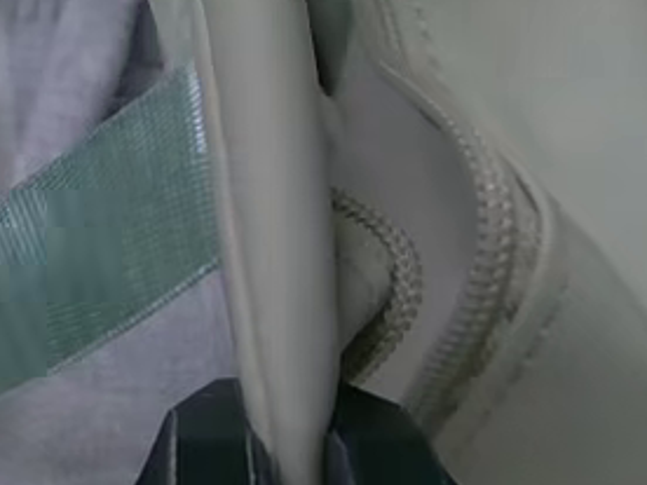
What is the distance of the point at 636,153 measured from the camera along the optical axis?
11.3cm

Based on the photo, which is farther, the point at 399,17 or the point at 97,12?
the point at 97,12

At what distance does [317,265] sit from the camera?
0.259 ft

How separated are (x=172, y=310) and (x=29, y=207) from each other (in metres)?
0.021

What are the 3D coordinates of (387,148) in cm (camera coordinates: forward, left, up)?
(9.9, -0.6, 0.9)

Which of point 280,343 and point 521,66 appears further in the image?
point 521,66

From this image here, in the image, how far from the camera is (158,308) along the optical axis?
11.0 centimetres

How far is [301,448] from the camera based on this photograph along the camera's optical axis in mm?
74

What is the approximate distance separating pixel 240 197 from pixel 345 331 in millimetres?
17

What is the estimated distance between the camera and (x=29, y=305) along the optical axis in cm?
11.5

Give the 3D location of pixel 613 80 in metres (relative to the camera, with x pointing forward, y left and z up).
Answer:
(0.117, -0.033, 0.019)

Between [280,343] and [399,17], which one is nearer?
[280,343]

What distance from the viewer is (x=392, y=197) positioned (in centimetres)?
9.6

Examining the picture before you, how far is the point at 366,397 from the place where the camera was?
0.262 ft

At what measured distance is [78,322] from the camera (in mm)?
114

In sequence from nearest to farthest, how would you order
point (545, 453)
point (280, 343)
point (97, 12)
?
point (280, 343) → point (545, 453) → point (97, 12)

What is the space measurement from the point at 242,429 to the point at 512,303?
0.099 feet

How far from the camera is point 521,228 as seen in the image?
0.301 ft

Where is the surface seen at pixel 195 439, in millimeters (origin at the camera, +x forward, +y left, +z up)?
(73, 10, -16)

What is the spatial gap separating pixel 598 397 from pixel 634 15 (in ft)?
0.169

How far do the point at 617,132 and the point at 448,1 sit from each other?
0.025 meters

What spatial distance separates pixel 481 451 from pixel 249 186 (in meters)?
0.038

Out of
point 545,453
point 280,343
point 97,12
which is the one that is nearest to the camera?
point 280,343
